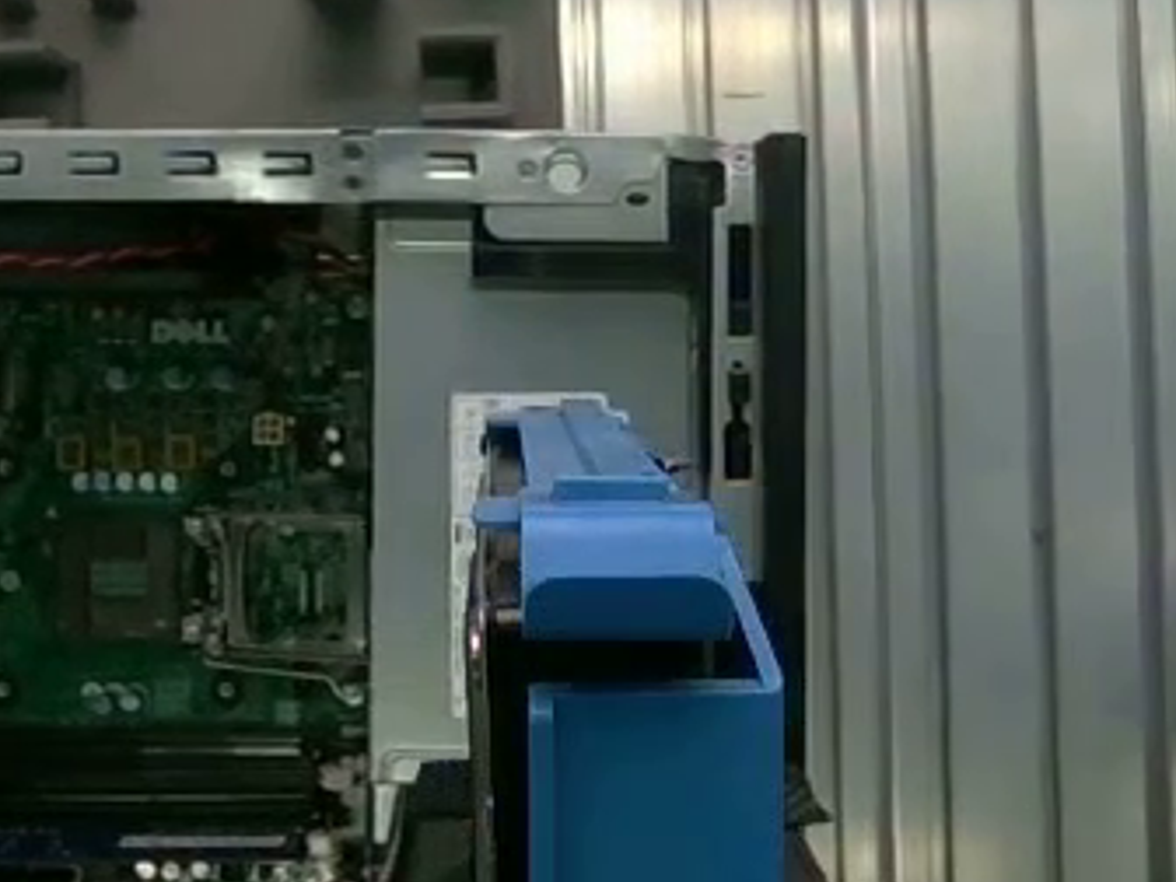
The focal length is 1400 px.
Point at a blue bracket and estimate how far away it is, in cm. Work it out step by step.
Pixel: (652, 775)
Edges: (527, 720), (781, 692)
Size in pixels = √((781 − 527)² + (720 − 692)²) = 256 px
Real size ≈ 2.1 cm
Depth = focal length × real size ÷ size in pixels = 1400 × 2.1 ÷ 256 = 11.5 cm
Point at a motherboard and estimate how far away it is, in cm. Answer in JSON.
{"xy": [8, 575], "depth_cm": 46.4}
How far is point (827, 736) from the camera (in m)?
0.497
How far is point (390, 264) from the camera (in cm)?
33.5
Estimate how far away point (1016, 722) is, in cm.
49.9
